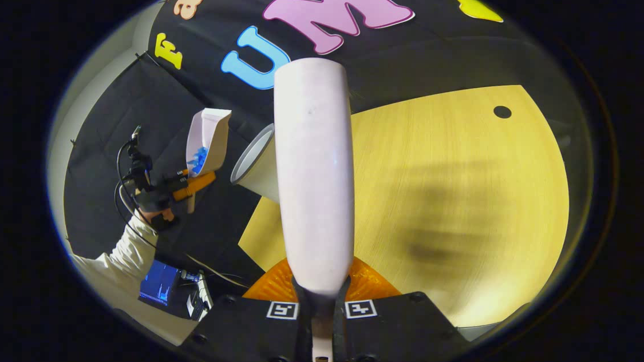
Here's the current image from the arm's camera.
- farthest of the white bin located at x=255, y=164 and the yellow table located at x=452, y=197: white bin
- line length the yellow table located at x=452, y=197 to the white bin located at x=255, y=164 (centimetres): 44.8
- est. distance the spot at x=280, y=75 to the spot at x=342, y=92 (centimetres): 3.5
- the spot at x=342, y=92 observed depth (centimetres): 8.6
